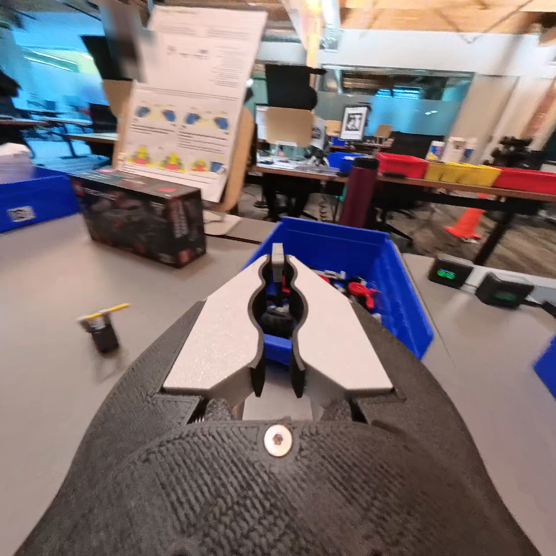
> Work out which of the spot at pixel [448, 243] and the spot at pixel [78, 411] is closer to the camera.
The spot at pixel [78, 411].
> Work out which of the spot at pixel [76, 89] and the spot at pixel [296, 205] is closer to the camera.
The spot at pixel [296, 205].
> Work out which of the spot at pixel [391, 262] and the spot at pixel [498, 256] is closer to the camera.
The spot at pixel [391, 262].
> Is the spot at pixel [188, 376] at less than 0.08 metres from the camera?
Yes.
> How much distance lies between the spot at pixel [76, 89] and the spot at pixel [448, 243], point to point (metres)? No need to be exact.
7.2 metres.
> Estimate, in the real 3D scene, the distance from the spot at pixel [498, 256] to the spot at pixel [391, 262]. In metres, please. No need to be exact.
3.0 metres.
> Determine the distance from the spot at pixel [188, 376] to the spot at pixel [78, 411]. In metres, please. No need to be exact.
0.3 metres.
